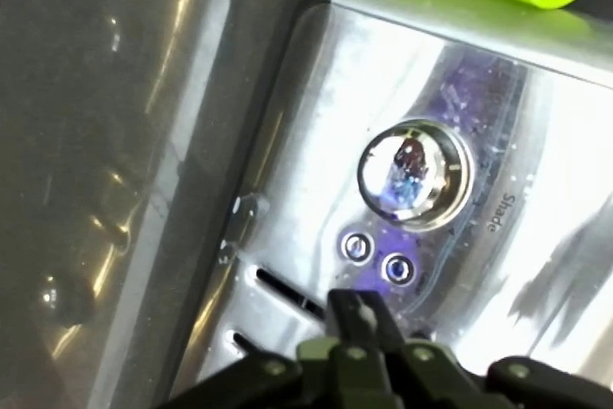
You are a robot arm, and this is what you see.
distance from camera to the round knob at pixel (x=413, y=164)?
Somewhere near 20 centimetres.

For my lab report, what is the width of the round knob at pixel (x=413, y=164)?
That'd be about 4 centimetres.

